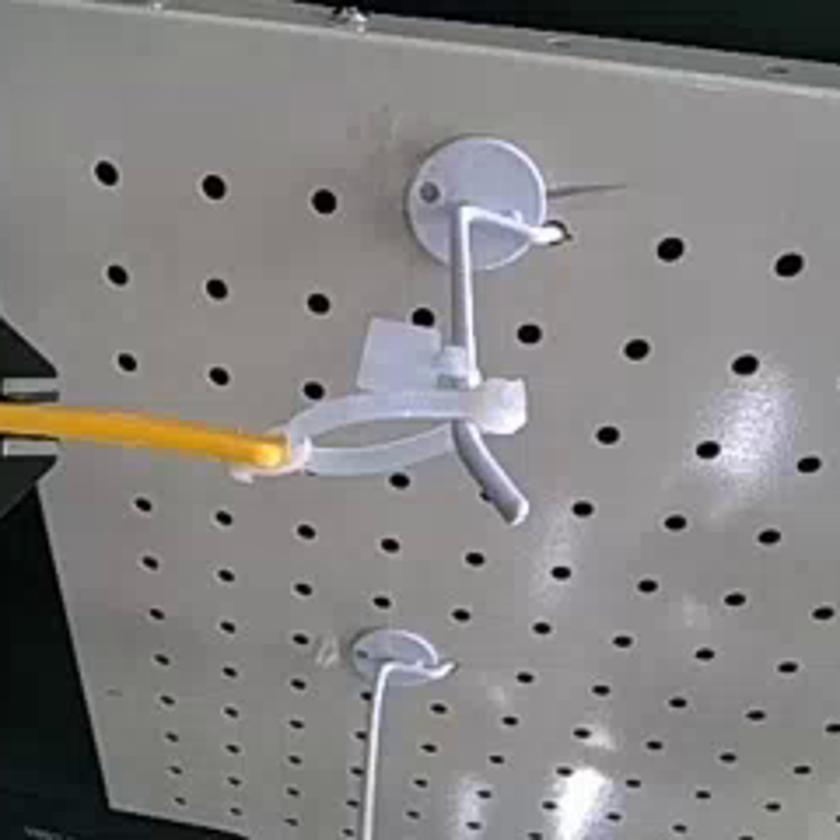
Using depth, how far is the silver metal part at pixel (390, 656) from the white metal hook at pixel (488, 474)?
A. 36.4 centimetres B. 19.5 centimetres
B.
